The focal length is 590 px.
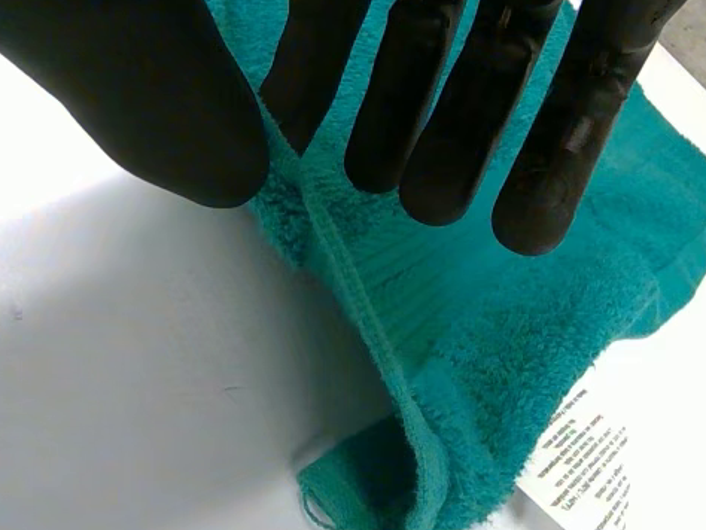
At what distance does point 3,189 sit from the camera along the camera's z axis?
140 mm

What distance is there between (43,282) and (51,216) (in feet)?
0.06

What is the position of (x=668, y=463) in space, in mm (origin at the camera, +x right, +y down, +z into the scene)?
(114, 72, 214)

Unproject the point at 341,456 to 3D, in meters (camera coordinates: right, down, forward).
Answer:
(-0.003, 0.048, 0.150)

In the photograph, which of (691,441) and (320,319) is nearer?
(320,319)

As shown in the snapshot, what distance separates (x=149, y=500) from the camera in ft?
0.41

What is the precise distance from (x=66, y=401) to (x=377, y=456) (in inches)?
3.01

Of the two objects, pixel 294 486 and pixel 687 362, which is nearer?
pixel 294 486

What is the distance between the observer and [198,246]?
158mm

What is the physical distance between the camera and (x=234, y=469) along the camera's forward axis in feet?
0.45

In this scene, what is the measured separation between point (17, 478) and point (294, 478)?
0.195 feet

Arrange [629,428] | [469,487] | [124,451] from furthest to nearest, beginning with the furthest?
[629,428] > [469,487] > [124,451]

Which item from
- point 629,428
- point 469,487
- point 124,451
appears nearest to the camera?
point 124,451

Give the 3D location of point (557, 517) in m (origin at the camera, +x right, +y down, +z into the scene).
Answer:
(0.061, 0.075, 0.178)

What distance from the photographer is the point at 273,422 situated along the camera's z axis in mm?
147

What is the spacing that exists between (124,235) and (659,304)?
8.85 inches

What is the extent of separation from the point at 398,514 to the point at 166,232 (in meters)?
0.09

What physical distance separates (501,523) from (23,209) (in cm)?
15.1

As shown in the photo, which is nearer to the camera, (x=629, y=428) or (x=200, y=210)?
(x=200, y=210)

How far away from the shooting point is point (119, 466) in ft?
0.41

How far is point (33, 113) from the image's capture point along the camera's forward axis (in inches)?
6.05

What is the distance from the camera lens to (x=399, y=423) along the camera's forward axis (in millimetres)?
162

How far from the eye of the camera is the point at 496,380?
184 mm
